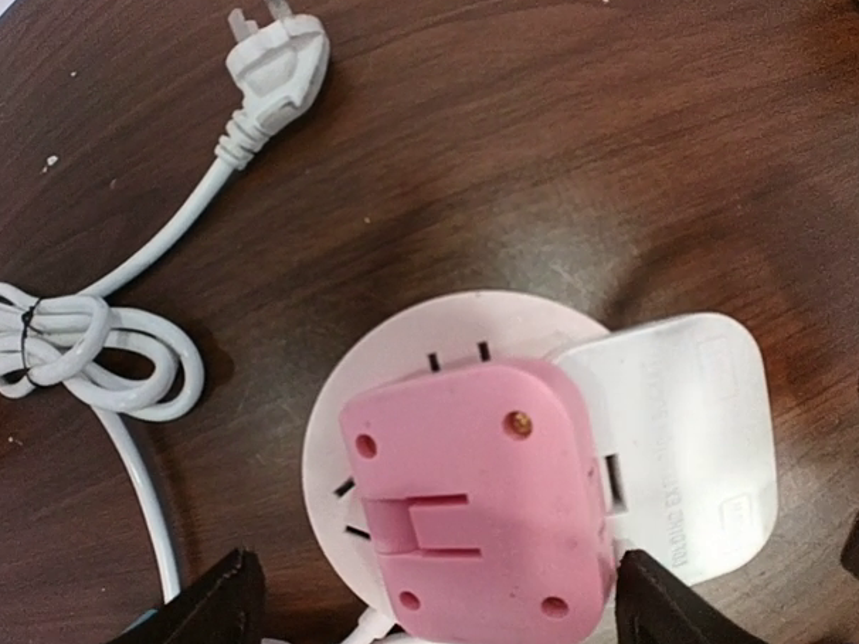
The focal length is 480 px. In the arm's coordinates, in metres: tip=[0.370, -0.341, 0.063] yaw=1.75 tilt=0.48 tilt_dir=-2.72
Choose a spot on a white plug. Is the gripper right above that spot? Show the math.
White plug: pixel (278, 60)
Going straight down, the gripper lands at: (441, 575)
Gap right in the picture ≈ -0.055 m
Gap up in the picture ≈ 0.141 m
Picture right, in the arm's axes = (cos(yaw), sin(yaw)) = (cos(1.75), sin(1.75)) = (-0.178, 0.984)
Picture up, in the arm's axes = (-sin(yaw), cos(yaw)) = (-0.984, -0.178)
Move = gap right × picture right + gap up × picture up = -0.055 × (-0.178, 0.984) + 0.141 × (-0.984, -0.178) = (-0.129, -0.079) m
Goal = tip + move = (0.370, -0.341) + (-0.129, -0.079) = (0.241, -0.420) m
Distance to move = √((-0.129)² + (-0.079)²) = 0.151 m
Lined up (within 0.02 m)? 0.151 ≥ 0.02, so no
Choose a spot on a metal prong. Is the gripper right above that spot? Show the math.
Metal prong: pixel (275, 0)
Going straight down, the gripper lands at: (441, 575)
Gap right in the picture ≈ -0.059 m
Gap up in the picture ≈ 0.167 m
Picture right, in the arm's axes = (cos(yaw), sin(yaw)) = (cos(1.75), sin(1.75)) = (-0.178, 0.984)
Picture up, in the arm's axes = (-sin(yaw), cos(yaw)) = (-0.984, -0.178)
Move = gap right × picture right + gap up × picture up = -0.059 × (-0.178, 0.984) + 0.167 × (-0.984, -0.178) = (-0.154, -0.088) m
Goal = tip + move = (0.370, -0.341) + (-0.154, -0.088) = (0.216, -0.429) m
Distance to move = √((-0.154)² + (-0.088)²) = 0.177 m
Lined up (within 0.02 m)? 0.177 ≥ 0.02, so no
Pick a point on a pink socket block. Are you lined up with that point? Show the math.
Pink socket block: pixel (474, 457)
Going straight down, the gripper lands at: (441, 575)
Gap right in the picture ≈ 0.007 m
Gap up in the picture ≈ 0.029 m
Picture right, in the arm's axes = (cos(yaw), sin(yaw)) = (cos(1.75), sin(1.75)) = (-0.178, 0.984)
Picture up, in the arm's axes = (-sin(yaw), cos(yaw)) = (-0.984, -0.178)
Move = gap right × picture right + gap up × picture up = 0.007 × (-0.178, 0.984) + 0.029 × (-0.984, -0.178) = (-0.030, 0.002) m
Goal = tip + move = (0.370, -0.341) + (-0.030, 0.002) = (0.340, -0.339) m
Distance to move = √((-0.030)² + 0.002²) = 0.030 m
Lined up (within 0.02 m)? 0.030 ≥ 0.02, so no
